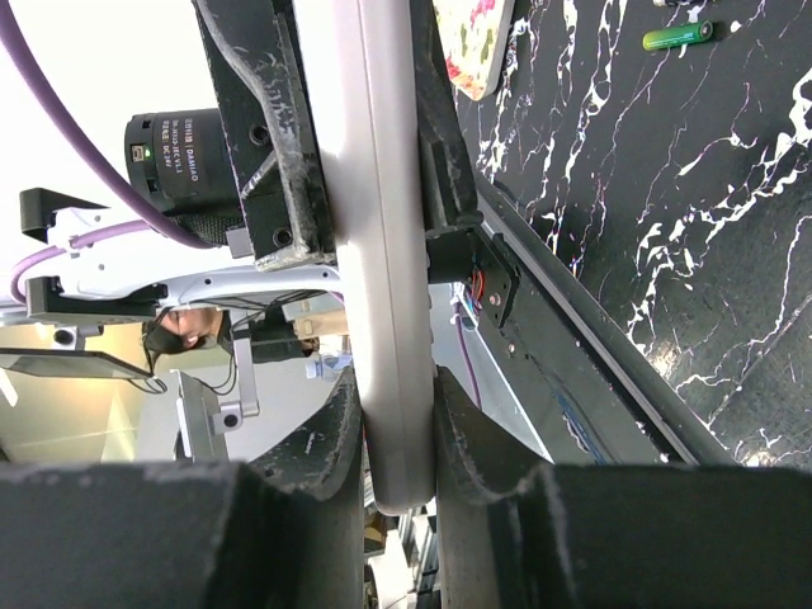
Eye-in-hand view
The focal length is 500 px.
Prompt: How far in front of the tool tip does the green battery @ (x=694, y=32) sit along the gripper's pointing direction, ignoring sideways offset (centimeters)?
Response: 21.0

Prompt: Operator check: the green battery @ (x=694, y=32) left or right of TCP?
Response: right

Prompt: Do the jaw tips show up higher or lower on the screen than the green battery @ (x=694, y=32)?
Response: lower

